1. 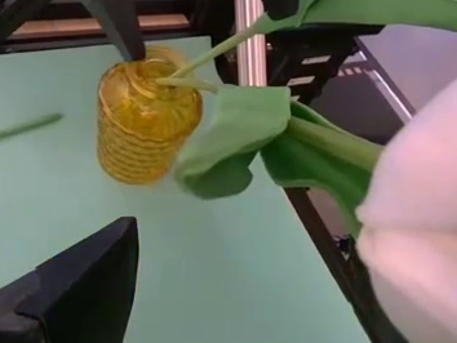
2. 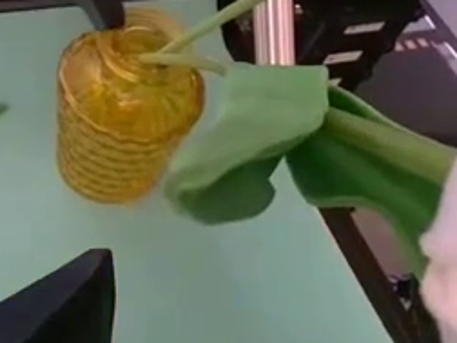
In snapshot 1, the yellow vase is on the left.
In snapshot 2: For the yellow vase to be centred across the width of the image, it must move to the right.
